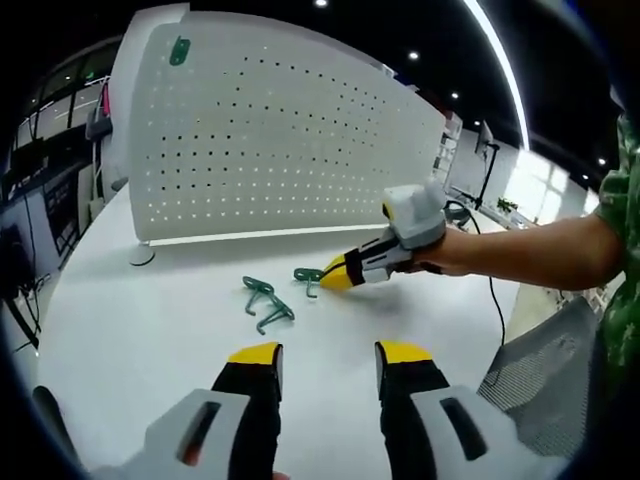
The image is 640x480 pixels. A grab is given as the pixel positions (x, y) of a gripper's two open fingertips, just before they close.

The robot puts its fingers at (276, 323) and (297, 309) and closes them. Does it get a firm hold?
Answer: Yes

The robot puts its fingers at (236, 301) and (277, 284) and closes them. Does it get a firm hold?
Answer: Yes

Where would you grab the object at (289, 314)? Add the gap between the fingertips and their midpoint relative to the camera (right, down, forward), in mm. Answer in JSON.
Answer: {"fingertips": [[246, 309], [283, 295]], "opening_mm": 53, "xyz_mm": [-74, 70, 247]}

